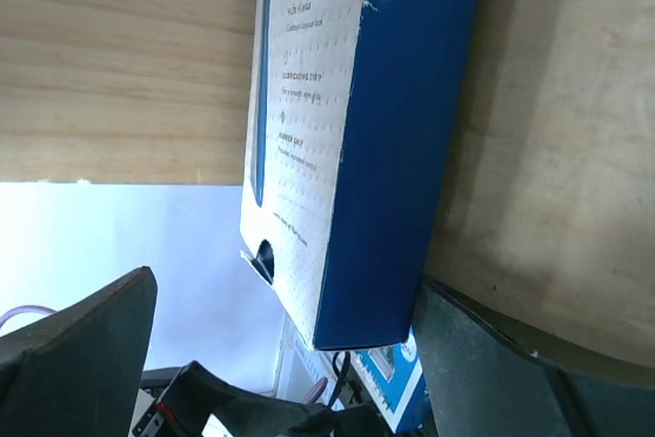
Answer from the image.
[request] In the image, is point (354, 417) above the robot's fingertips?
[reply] no
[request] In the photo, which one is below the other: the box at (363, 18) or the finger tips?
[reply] the finger tips
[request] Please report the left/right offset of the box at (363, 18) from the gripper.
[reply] right: 2.0 centimetres
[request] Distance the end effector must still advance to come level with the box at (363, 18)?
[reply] 2.1 centimetres
